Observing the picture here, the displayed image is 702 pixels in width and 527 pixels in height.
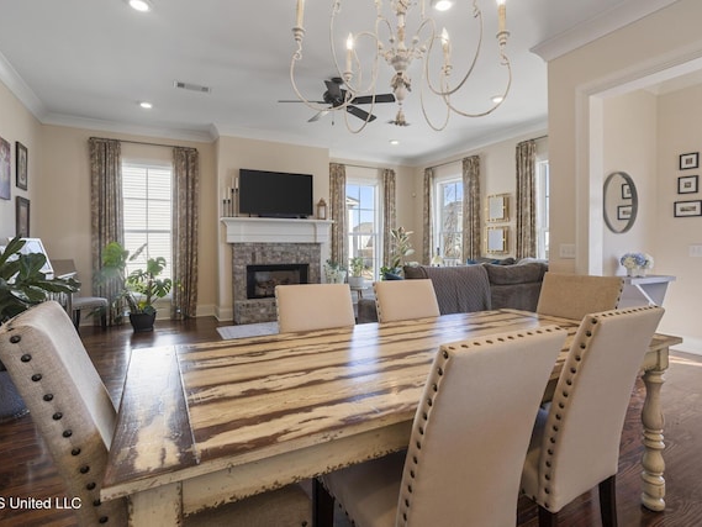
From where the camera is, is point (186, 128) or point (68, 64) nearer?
point (68, 64)

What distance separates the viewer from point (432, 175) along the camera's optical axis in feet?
24.0

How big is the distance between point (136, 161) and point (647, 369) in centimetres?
624

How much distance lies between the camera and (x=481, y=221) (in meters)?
6.27

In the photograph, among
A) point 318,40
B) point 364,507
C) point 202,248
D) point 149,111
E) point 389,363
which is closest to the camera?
point 364,507

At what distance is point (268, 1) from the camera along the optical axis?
2.78 metres

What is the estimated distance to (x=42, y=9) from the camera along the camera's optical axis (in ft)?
9.63

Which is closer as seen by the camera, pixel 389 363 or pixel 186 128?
pixel 389 363

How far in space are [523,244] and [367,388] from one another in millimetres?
4894

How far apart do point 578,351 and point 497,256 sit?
5.08 meters

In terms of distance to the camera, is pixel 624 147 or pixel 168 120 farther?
pixel 168 120

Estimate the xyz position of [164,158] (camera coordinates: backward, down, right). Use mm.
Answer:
(-5885, -1530, -2709)

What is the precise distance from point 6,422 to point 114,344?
1.91 meters

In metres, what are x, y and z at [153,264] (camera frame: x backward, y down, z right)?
(-5.44, 0.02, -2.65)

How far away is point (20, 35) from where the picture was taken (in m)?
3.30

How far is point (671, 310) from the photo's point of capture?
155 inches

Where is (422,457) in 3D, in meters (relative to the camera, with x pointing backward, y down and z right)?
(-0.86, 0.43, 0.16)

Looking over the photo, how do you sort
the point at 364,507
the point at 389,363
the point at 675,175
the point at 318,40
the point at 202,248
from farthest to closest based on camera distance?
the point at 202,248 > the point at 675,175 > the point at 318,40 > the point at 389,363 > the point at 364,507

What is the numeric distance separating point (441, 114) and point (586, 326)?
4.59 meters

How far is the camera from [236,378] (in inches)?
48.9

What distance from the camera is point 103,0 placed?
2.81 meters

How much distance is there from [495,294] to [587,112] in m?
1.75

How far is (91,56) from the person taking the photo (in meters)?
3.63
